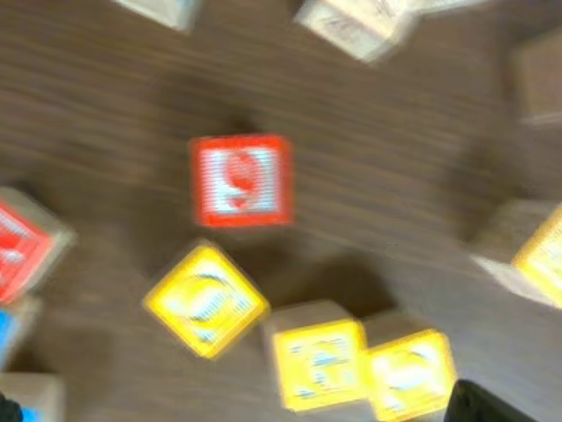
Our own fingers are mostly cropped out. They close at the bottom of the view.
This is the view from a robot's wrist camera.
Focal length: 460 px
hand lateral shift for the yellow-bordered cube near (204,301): 4 mm to the left
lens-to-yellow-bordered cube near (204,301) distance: 164 mm
